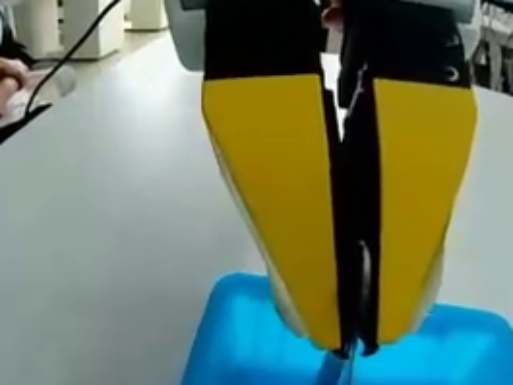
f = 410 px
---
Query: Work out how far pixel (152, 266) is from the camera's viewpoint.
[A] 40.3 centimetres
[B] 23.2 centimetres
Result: B
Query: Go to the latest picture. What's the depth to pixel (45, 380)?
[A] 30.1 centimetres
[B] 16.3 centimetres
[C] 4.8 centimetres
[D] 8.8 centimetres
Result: B
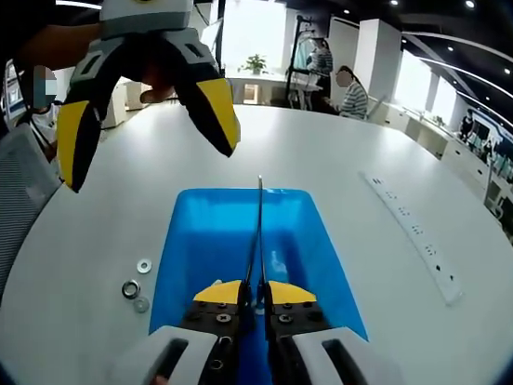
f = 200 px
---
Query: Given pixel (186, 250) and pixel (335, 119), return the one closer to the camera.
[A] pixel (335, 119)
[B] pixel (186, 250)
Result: B
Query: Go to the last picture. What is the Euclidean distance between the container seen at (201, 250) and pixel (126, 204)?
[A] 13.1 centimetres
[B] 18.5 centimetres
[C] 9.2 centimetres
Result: A
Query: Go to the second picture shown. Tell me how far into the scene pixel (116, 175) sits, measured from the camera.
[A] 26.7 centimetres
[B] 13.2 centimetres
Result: A
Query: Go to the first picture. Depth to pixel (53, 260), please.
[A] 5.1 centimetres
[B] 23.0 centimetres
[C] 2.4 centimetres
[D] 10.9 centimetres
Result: B
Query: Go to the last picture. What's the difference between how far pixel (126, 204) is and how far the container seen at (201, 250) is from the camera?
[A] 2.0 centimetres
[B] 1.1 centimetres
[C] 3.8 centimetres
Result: C
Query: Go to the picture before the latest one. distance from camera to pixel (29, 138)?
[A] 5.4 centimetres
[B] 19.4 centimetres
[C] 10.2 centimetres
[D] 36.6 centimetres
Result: D
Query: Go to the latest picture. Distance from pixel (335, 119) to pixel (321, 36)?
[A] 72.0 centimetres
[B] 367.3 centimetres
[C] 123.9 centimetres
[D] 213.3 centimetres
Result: C
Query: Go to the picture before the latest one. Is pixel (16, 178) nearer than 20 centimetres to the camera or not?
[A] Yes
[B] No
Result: B
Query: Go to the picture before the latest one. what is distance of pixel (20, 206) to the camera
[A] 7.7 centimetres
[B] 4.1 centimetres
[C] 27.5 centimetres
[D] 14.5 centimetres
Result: C
